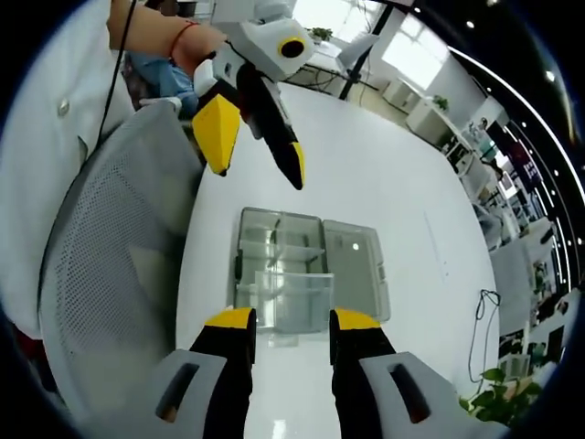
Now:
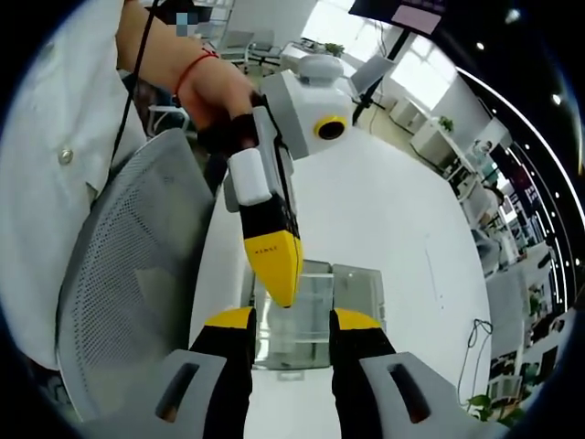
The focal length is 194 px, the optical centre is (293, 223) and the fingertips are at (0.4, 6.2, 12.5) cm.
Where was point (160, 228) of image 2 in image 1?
[148, 198]
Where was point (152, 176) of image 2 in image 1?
[140, 144]
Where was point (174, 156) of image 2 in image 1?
[161, 126]
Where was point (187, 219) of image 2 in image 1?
[175, 189]
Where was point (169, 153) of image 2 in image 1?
[158, 122]
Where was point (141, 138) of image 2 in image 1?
[130, 109]
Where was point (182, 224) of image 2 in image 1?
[170, 197]
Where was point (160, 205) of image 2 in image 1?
[148, 175]
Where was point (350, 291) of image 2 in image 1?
[345, 249]
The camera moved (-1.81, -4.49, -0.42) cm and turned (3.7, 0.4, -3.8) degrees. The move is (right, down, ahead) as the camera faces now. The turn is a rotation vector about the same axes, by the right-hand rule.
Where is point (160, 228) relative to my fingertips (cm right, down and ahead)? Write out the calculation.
Same point in image 1: (148, 198)
Lens distortion: too large to triangulate
Depth ≈ 21.7 cm
Right of the camera ≈ -17.9 cm
Down from the camera ≈ 0.6 cm
Offset = (right, down, depth) - fingertips = (-17.9, 0.6, 21.7) - (0.4, 6.2, 12.5) = (-18.3, -5.6, 9.2) cm
Between the fingers? no
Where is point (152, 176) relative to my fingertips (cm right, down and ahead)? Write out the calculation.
Same point in image 1: (140, 144)
Lens distortion: too large to triangulate
Depth ≈ 18.7 cm
Right of the camera ≈ -17.3 cm
Down from the camera ≈ -5.9 cm
Offset = (right, down, depth) - fingertips = (-17.3, -5.9, 18.7) - (0.4, 6.2, 12.5) = (-17.7, -12.1, 6.2) cm
Between the fingers? no
